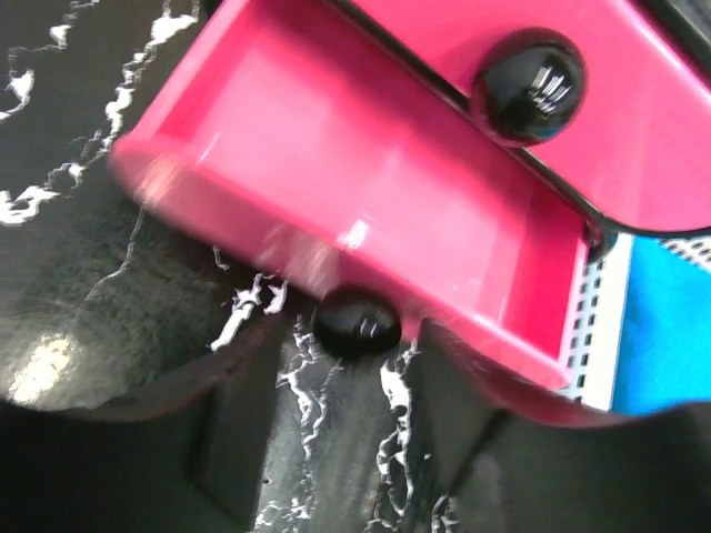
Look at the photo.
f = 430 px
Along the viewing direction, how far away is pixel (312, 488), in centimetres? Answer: I'd estimate 21.9 centimetres.
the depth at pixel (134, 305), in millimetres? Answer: 201 millimetres, roughly.
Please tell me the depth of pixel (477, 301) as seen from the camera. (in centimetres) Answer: Its depth is about 19.4 centimetres.
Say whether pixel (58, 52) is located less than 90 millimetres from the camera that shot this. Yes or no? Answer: no
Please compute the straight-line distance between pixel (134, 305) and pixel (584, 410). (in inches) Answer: Close to 7.5 inches.
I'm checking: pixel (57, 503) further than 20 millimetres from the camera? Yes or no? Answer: yes
